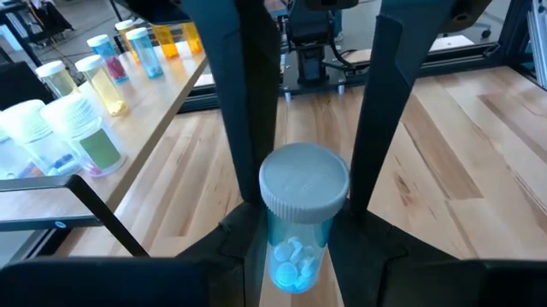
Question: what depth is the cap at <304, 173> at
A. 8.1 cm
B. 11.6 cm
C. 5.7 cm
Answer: A

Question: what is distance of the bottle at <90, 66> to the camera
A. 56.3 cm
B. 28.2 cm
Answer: B

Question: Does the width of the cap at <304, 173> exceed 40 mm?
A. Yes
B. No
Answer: B

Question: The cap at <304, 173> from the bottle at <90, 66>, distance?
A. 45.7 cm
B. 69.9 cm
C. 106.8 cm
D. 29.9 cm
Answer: D

